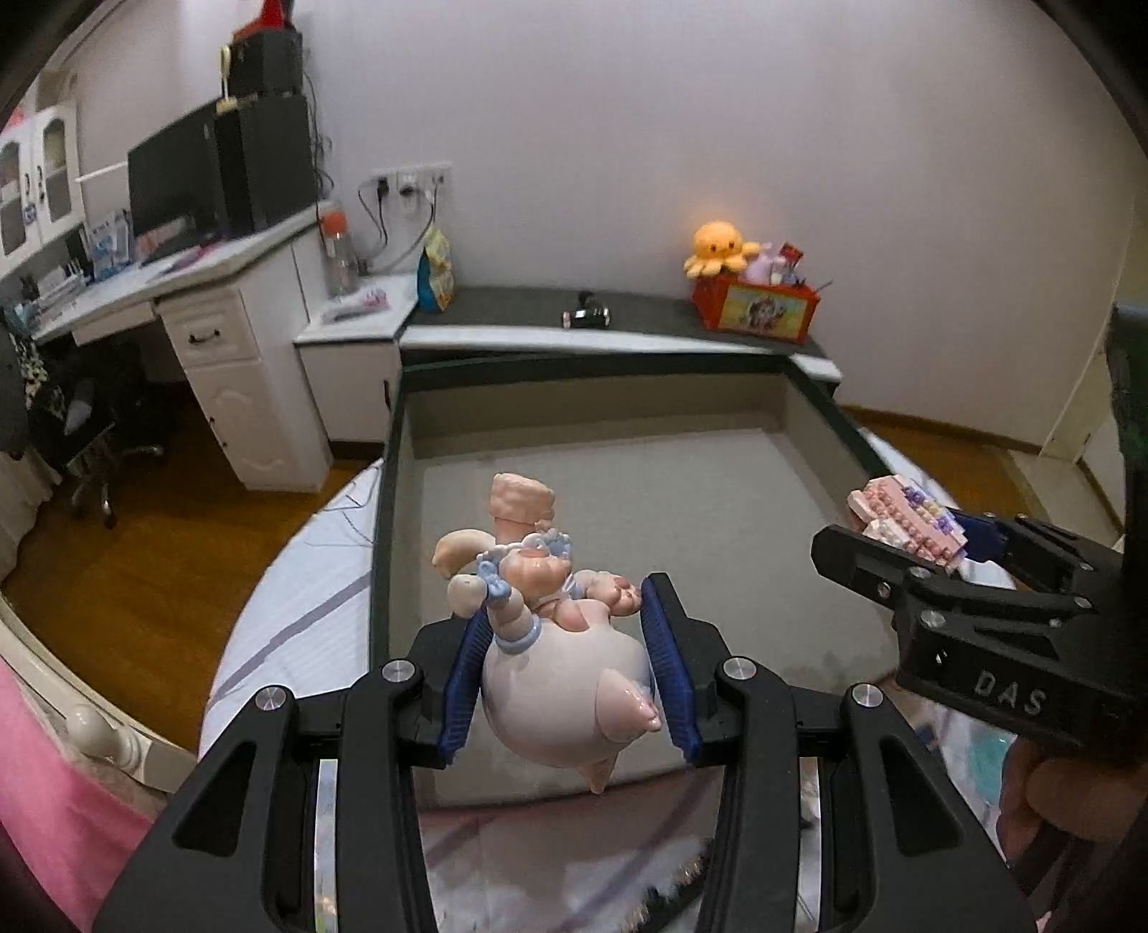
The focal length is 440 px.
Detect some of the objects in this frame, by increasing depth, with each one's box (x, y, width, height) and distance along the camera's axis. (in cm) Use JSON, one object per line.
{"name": "gray tray", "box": [372, 355, 525, 450], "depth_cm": 27.8}
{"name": "orange octopus plush toy", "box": [684, 222, 77, 57], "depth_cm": 99.5}
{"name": "white desk", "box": [294, 274, 122, 171], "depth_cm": 102.5}
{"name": "plastic bottle", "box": [320, 210, 39, 87], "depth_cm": 105.4}
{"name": "red box", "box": [692, 274, 127, 70], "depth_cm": 106.6}

